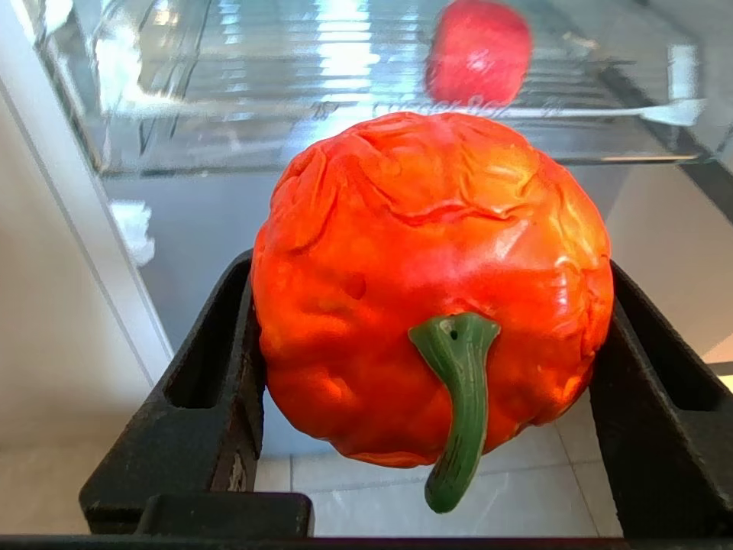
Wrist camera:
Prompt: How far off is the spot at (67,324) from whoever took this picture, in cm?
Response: Looks like 78.8 cm.

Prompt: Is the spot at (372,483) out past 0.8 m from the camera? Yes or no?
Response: yes

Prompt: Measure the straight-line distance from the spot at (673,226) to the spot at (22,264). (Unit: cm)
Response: My estimate is 96.2 cm.

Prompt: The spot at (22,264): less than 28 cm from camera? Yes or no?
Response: no

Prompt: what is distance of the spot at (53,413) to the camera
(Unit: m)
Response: Its depth is about 0.973 m.

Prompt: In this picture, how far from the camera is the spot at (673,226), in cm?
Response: Roughly 76.0 cm from the viewpoint.

